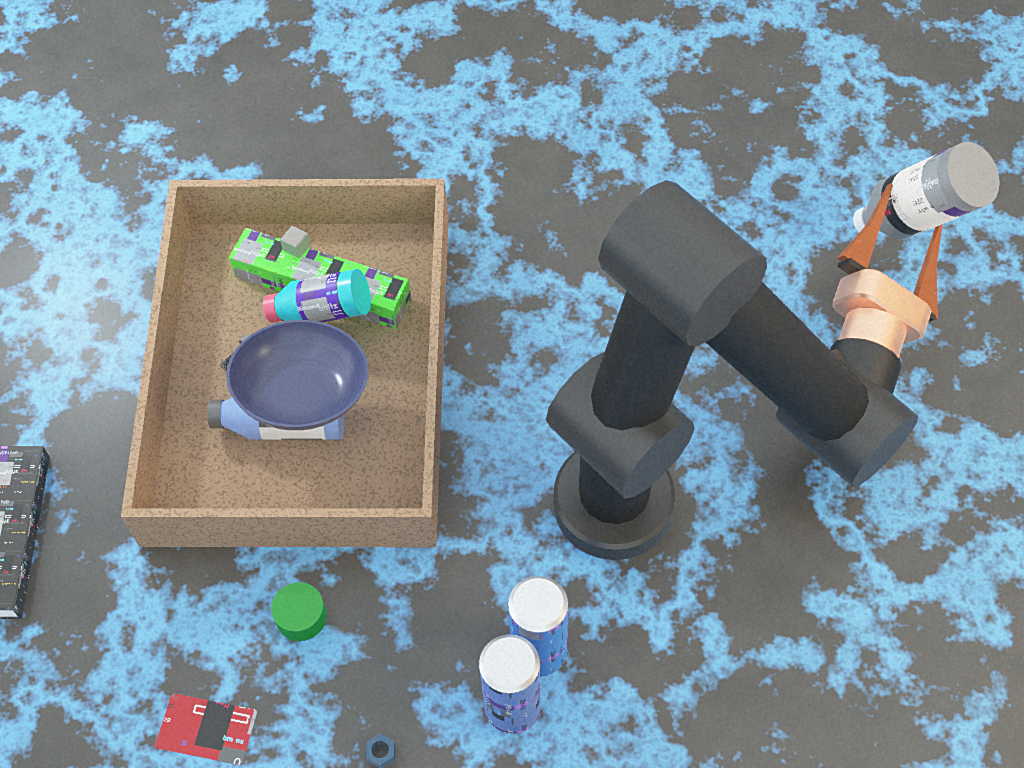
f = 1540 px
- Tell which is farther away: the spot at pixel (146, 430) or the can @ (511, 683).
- Probably the spot at pixel (146, 430).
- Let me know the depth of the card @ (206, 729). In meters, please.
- Around 1.45 meters.
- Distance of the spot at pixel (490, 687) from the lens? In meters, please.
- I'd estimate 1.34 meters.
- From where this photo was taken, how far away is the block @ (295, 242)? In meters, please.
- The block @ (295, 242) sits about 1.64 meters away.
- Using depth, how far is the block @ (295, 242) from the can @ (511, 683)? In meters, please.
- Around 0.56 meters.
